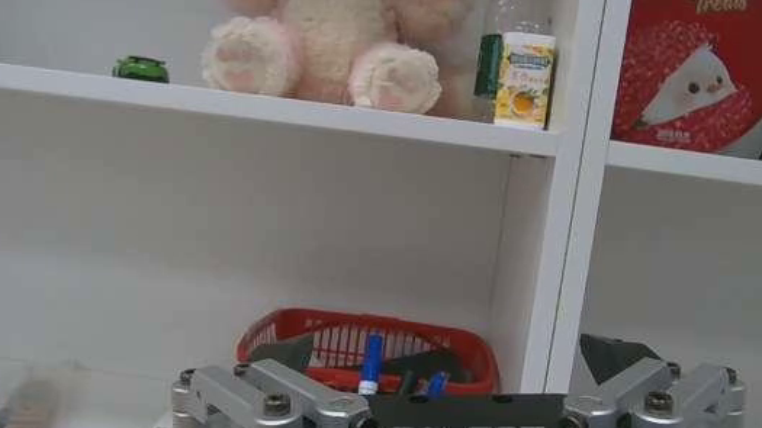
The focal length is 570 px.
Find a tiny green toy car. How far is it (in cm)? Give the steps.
Pixel: (134, 67)
Edge pixels: (114, 65), (168, 71)
Size in the image = √((168 − 114)² + (71 − 65)²) = 54 px
Actual size ≈ 4.4 cm
Depth = focal length × actual size / size in the image = 570 × 4.4 / 54 = 46.4 cm
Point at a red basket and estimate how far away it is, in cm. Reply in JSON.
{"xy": [340, 332], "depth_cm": 69.1}
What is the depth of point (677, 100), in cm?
58.4
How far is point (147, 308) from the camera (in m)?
0.70
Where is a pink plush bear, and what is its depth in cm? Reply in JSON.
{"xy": [340, 13], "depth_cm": 52.9}
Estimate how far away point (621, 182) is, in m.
0.67
